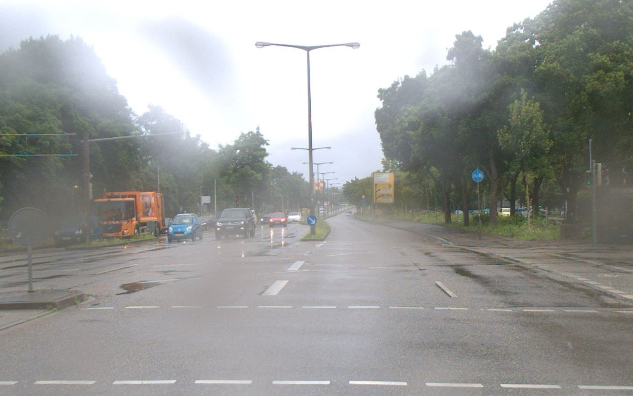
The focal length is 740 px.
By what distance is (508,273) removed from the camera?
1697 centimetres

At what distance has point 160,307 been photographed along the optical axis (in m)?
11.6

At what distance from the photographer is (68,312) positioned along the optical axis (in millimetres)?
11626

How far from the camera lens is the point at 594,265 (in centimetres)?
1893

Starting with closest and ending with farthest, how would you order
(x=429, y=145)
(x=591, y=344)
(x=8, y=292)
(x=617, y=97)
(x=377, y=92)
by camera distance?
1. (x=591, y=344)
2. (x=8, y=292)
3. (x=617, y=97)
4. (x=429, y=145)
5. (x=377, y=92)

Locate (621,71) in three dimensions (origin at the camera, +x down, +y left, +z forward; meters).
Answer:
(-6.57, -16.61, 39.22)

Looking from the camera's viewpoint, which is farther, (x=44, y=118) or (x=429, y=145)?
(x=44, y=118)

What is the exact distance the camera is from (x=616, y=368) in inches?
287

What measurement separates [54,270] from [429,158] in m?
38.3

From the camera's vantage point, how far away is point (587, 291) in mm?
13623

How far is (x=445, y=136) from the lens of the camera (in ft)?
148

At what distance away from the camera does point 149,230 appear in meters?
52.2

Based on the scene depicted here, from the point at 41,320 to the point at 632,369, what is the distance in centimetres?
794

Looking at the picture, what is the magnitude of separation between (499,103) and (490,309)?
110 feet

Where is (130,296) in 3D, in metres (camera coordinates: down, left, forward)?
(1.71, 3.38, 13.72)

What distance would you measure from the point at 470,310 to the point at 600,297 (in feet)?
10.6

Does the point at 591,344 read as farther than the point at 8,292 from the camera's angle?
No

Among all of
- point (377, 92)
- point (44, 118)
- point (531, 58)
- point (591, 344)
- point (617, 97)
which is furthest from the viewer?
point (44, 118)

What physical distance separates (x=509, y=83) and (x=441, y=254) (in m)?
21.3

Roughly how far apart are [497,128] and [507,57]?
13.2 feet

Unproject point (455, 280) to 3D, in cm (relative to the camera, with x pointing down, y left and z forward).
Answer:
(167, -297, 1559)

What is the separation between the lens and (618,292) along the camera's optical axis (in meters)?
13.5

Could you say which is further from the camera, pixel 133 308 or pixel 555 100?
pixel 555 100
